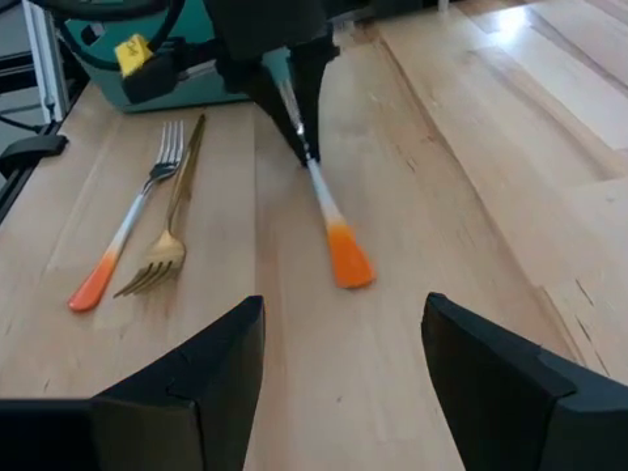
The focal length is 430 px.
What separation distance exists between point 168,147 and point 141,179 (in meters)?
0.04

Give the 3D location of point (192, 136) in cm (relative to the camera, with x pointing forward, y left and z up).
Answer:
(35.6, 10.2, 8.3)

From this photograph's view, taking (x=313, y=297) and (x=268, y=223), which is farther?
(x=268, y=223)

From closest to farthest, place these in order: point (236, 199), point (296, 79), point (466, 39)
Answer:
point (296, 79) → point (236, 199) → point (466, 39)

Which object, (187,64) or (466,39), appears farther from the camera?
(466,39)

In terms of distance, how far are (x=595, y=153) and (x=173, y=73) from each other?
0.862 ft

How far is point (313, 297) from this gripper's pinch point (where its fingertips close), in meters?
0.11

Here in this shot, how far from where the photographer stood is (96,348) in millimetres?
219

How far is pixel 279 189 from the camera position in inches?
11.45

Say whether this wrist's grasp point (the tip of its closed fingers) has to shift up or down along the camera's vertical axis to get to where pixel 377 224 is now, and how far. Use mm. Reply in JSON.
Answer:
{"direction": "up", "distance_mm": 26}

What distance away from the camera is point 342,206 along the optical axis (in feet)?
0.88

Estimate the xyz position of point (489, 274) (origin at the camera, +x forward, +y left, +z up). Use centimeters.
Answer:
(21.7, -8.9, -2.0)

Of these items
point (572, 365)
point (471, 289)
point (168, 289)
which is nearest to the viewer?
point (572, 365)

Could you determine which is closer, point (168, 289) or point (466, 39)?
point (168, 289)

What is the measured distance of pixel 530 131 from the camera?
0.29 m

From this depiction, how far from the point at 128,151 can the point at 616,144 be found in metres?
0.36

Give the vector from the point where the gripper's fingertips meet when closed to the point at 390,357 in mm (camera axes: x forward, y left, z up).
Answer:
(83, -25, -36)

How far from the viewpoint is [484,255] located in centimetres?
22.5

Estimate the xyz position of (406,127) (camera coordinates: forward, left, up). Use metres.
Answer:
(0.321, -0.069, 0.081)

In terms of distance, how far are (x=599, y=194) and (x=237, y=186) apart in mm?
226

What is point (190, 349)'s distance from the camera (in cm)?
7.2

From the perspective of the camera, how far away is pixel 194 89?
1.219 ft

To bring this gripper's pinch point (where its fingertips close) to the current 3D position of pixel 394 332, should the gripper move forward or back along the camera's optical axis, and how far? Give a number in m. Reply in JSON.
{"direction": "forward", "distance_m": 0.092}

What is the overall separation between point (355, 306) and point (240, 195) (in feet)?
0.41

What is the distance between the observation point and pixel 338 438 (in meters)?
0.17

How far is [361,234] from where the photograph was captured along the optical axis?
0.25 meters

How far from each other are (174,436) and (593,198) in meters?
0.27
